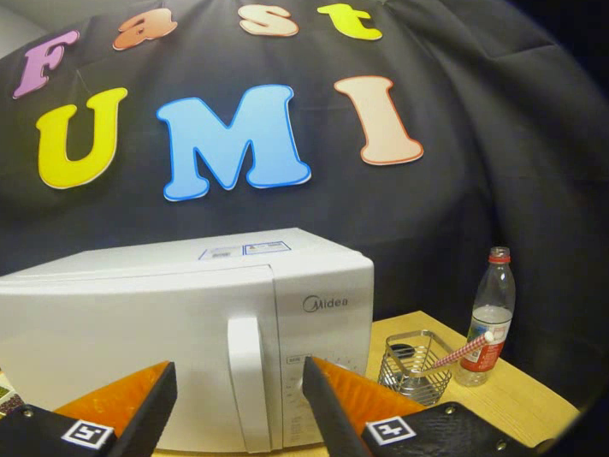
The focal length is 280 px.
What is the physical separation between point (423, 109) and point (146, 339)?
2.640 ft

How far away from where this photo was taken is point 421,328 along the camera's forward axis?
517mm

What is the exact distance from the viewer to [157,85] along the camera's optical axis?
22.73 inches

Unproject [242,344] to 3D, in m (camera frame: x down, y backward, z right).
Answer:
(0.077, -0.148, -0.034)

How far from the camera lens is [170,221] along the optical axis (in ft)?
1.866

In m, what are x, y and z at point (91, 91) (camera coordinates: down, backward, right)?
(-0.478, -0.535, -0.563)

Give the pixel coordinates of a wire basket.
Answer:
(411,366)

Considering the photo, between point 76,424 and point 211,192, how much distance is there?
585 millimetres

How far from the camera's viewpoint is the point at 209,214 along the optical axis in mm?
585

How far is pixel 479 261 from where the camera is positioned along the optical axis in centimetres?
63.4

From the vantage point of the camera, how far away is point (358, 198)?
0.626 meters

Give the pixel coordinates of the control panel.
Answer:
(293, 399)

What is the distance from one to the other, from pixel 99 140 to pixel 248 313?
67.6 cm

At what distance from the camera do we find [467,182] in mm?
626

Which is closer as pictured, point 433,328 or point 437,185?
point 433,328

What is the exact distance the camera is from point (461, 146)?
2.073ft

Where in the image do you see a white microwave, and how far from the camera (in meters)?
(164, 319), 0.157 meters

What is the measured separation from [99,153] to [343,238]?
2.075ft

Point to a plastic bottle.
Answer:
(487, 319)
